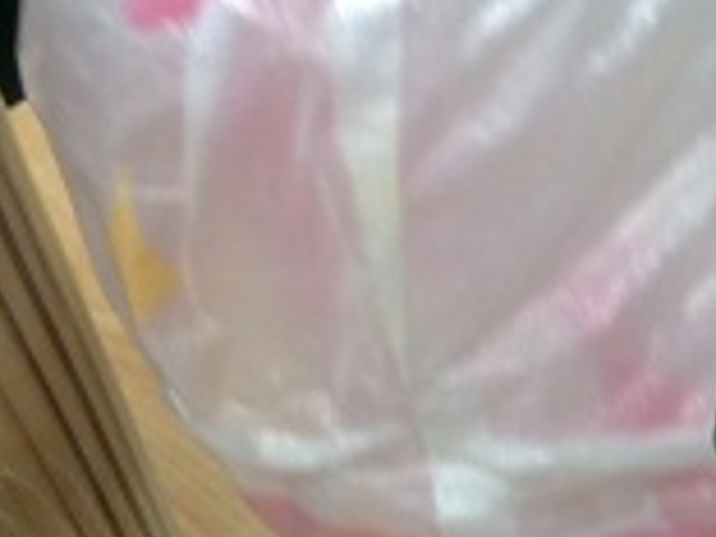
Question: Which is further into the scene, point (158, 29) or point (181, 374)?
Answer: Probably point (181, 374).

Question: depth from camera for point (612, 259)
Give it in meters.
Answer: Looks like 0.160 m.

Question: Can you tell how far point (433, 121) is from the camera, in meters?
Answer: About 0.147 m from the camera.

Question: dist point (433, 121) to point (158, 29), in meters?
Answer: I get 0.046 m.

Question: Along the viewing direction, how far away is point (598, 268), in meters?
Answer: About 0.159 m.

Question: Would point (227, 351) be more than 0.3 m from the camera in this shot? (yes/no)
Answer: No

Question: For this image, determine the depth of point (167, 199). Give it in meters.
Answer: It's roughly 0.163 m from the lens.

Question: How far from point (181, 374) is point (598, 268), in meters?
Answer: Roughly 0.074 m in a straight line.

